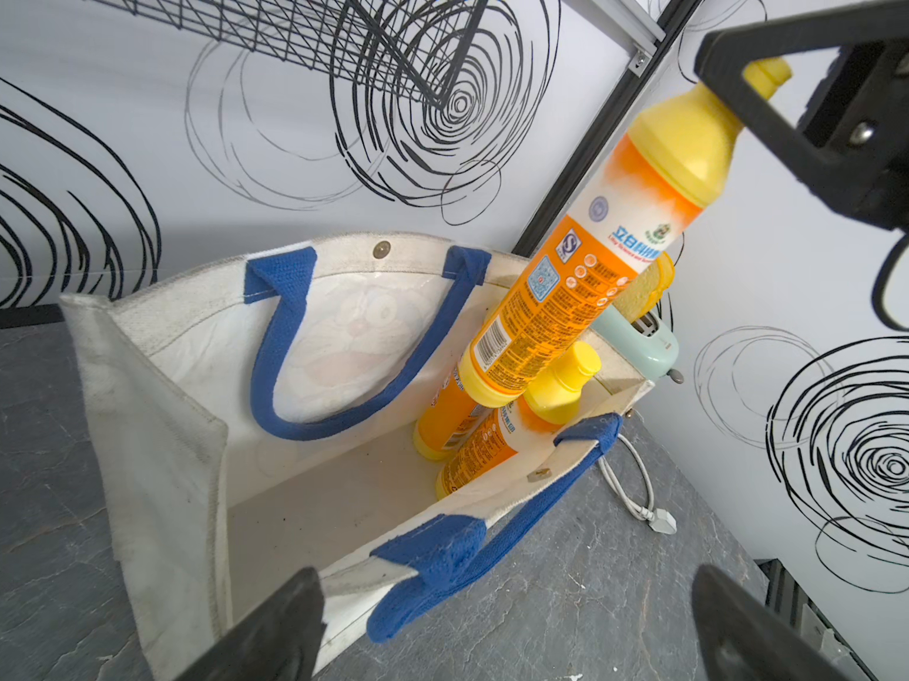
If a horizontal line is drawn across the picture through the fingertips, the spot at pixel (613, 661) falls below it.
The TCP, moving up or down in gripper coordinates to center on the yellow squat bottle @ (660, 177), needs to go 8 cm up.
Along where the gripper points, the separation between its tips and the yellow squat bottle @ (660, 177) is 13 cm.
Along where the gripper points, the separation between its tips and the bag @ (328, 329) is 20 cm.
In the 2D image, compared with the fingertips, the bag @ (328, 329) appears higher.
